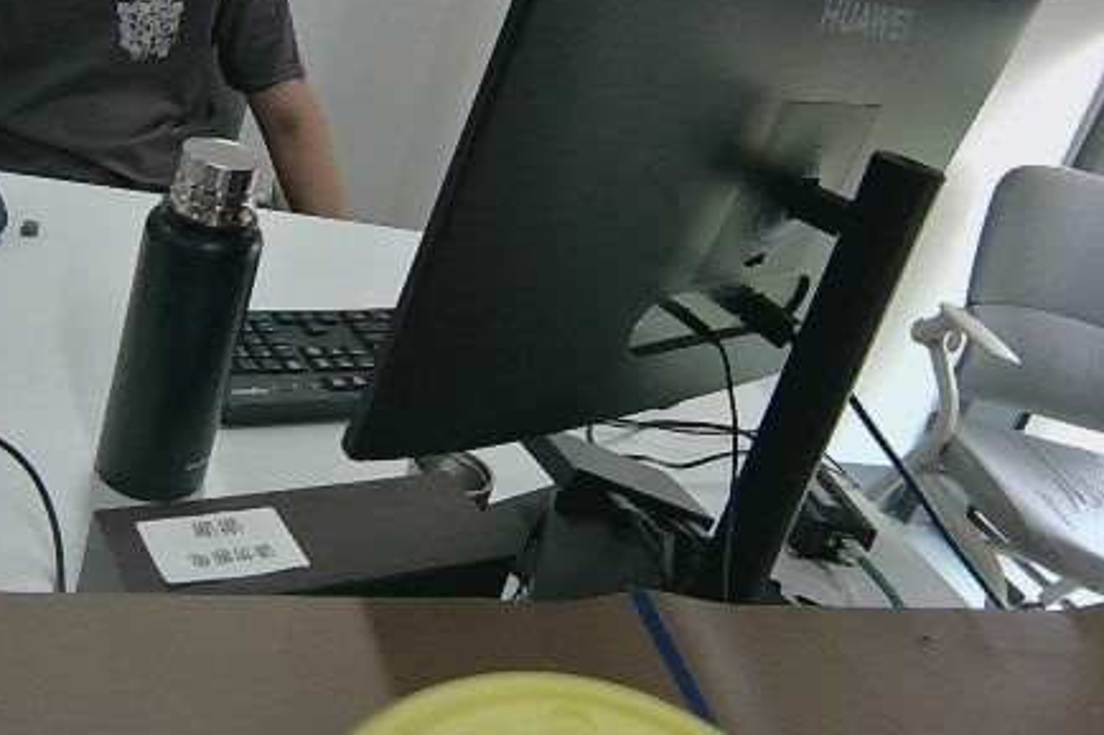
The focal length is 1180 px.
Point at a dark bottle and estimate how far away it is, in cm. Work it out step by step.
Location: (184, 326)
Edge pixels: (127, 306), (238, 333)
Span in pixels = sqrt((238 - 127)^2 + (333 - 306)^2) = 114 px
Real span: about 6.7 cm
Distance from the camera = focal length * real span / span in pixels = 1180 * 6.7 / 114 = 69.4 cm
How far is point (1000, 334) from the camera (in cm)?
200.6
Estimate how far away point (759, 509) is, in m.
0.710
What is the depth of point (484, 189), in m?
0.535
